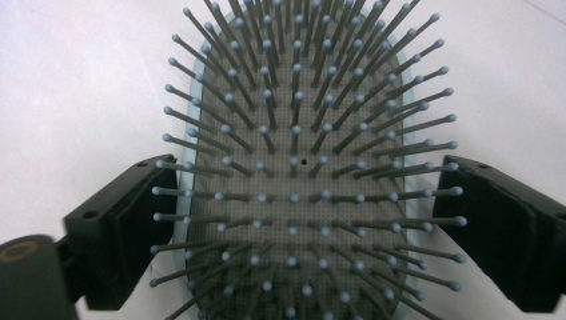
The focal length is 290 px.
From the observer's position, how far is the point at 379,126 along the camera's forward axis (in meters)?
0.084

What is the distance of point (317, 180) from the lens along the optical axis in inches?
3.29

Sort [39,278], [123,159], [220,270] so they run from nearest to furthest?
[39,278] < [220,270] < [123,159]

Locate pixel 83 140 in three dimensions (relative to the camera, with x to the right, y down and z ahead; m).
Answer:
(-0.072, -0.007, 0.104)

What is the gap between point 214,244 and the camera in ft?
0.253

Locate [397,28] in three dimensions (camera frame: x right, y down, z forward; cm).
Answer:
(4.5, -5.2, 11.4)

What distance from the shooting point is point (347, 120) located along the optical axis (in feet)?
0.286

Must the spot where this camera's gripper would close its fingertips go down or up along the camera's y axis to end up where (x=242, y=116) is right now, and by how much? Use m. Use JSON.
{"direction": "up", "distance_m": 0.018}

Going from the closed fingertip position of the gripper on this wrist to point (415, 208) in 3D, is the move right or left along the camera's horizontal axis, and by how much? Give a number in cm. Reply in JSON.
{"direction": "right", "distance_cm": 3.4}

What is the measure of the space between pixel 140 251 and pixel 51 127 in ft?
0.238

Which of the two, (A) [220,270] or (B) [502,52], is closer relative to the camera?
(A) [220,270]

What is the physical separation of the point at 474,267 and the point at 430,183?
0.035 meters

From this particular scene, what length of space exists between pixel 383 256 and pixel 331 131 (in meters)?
0.037

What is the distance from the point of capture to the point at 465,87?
0.111 metres

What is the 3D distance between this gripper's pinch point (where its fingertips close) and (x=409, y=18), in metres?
0.076

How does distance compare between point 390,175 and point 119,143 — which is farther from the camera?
point 119,143

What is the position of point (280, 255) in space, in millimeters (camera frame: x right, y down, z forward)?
(0, 26, 79)

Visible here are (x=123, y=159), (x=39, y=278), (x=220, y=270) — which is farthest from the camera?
(x=123, y=159)

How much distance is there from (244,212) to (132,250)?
0.097 feet

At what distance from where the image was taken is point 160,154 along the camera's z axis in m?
0.104

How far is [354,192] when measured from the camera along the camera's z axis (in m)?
0.083

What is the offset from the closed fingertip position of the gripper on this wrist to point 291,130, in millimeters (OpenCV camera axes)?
(-6, -15, -30)

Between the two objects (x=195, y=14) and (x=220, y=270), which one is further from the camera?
(x=195, y=14)

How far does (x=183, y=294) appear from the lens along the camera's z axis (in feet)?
0.307

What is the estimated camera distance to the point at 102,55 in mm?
110

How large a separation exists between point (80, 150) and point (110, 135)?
0.011m
